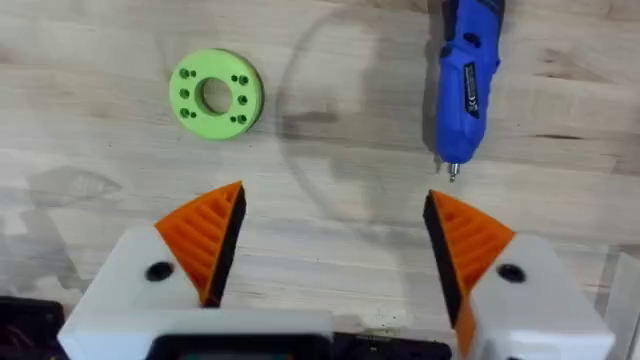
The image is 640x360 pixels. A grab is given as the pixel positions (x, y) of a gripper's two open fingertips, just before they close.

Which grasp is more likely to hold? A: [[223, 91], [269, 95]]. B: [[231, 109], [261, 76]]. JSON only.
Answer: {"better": "A", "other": "finger_hits_object"}

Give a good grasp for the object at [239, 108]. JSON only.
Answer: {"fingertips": [[197, 40], [217, 91]]}

